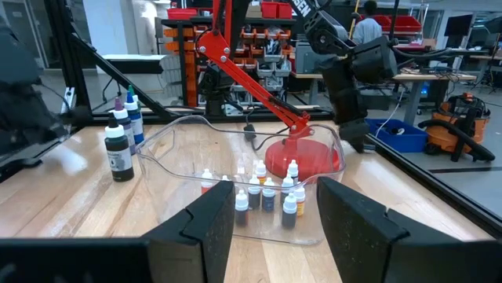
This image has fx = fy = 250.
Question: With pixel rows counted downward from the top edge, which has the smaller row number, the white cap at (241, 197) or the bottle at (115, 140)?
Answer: the bottle

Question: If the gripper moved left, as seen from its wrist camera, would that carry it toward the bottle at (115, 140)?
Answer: yes

